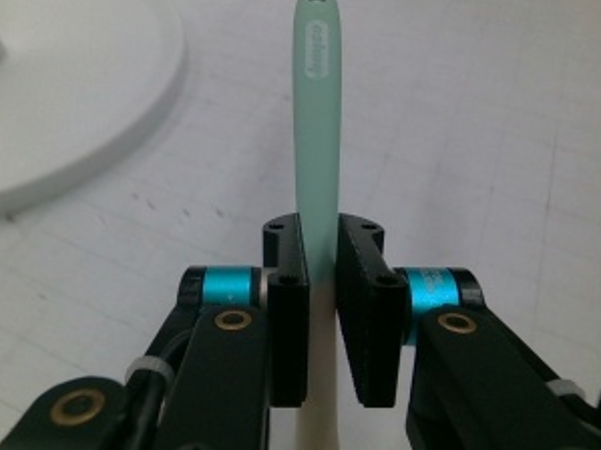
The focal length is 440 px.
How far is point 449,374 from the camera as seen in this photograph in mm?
61

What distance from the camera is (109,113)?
0.649ft

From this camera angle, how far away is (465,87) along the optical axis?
0.238 meters

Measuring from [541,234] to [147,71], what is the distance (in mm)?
197

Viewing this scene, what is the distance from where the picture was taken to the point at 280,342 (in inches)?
3.08

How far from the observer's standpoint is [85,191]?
0.600ft

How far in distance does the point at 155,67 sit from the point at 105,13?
6.5cm

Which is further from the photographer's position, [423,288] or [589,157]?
[589,157]

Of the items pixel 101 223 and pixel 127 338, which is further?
pixel 101 223

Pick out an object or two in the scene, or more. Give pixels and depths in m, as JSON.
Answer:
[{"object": "spatula", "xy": [316, 141], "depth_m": 0.107}]

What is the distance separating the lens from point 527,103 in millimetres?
232

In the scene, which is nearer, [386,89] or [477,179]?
[477,179]

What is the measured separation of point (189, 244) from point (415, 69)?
16.1cm

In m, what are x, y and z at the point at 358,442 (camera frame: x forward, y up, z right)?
(0.131, -0.066, 0.017)

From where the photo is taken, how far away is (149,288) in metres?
0.158

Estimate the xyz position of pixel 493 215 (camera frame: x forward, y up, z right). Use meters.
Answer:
(0.186, 0.004, 0.080)

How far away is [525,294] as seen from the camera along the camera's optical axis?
0.164 m

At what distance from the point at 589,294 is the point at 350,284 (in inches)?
4.84
